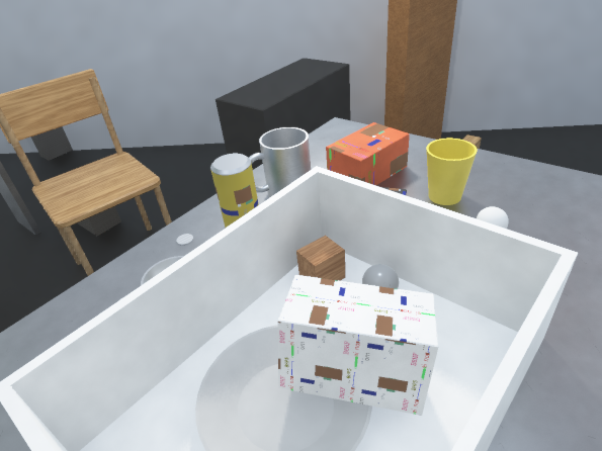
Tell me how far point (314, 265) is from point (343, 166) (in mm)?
254

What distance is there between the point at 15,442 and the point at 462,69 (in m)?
2.837

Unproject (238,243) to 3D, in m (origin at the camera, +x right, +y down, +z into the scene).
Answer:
(-0.069, 0.020, 0.472)

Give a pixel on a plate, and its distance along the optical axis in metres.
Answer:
(271, 416), 0.407 metres

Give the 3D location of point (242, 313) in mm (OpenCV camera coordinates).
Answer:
(-71, 108, 518)

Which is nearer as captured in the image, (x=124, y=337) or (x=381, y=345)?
(x=381, y=345)

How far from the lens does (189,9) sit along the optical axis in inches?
101.22

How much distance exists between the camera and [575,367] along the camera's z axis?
1.407 feet

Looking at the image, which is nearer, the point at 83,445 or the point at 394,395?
the point at 394,395

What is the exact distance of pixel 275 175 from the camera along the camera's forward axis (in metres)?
0.673

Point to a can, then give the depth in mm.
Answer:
(234, 186), 548 mm

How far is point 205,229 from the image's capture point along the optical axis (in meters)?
0.670

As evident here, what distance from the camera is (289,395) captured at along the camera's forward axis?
422 mm

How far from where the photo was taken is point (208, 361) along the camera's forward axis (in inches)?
18.39

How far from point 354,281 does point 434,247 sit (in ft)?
0.375

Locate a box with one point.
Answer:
[369, 154]

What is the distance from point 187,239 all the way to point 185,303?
0.224 metres

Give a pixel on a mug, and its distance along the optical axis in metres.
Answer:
(284, 159), 0.651 metres

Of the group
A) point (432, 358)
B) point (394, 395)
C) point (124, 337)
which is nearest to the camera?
point (432, 358)

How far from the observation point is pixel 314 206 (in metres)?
0.564

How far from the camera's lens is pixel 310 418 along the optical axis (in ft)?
1.318
